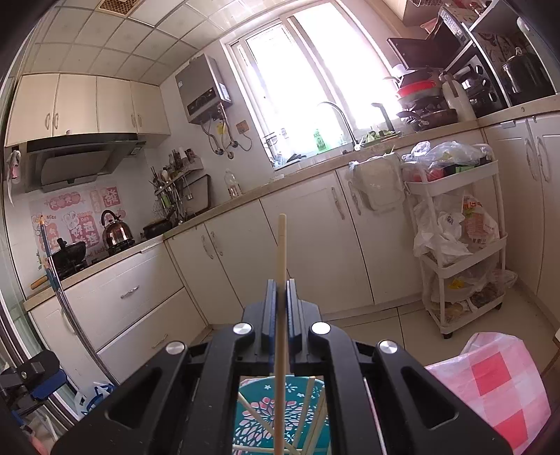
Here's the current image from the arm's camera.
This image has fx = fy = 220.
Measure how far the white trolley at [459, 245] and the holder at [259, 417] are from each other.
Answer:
29.3 inches
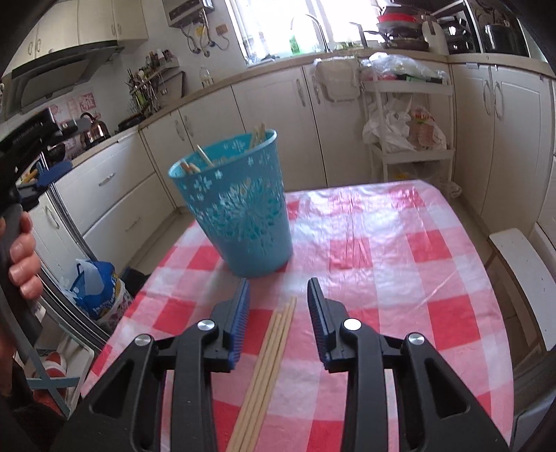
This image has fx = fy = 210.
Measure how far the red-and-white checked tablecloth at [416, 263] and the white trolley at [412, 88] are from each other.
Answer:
27.1 inches
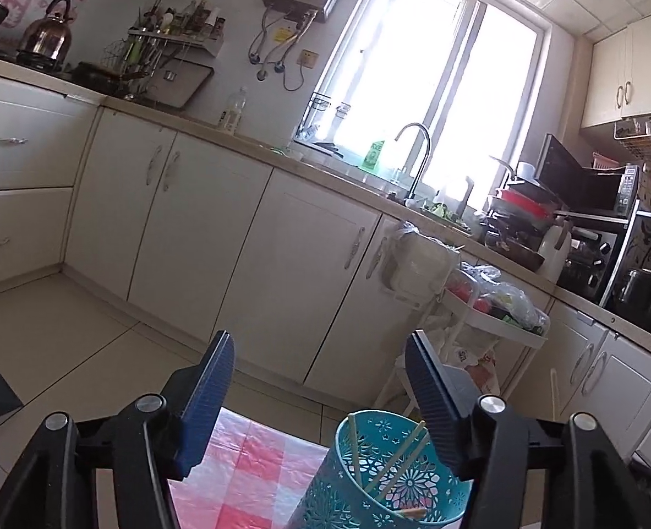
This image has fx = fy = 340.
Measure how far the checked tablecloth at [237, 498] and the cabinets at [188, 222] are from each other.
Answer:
37.6 inches
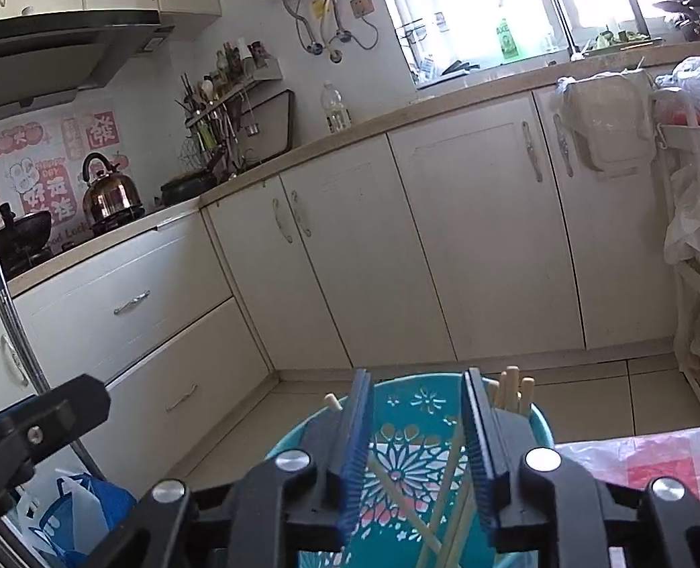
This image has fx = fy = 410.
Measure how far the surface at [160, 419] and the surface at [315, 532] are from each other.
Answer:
50.1 inches
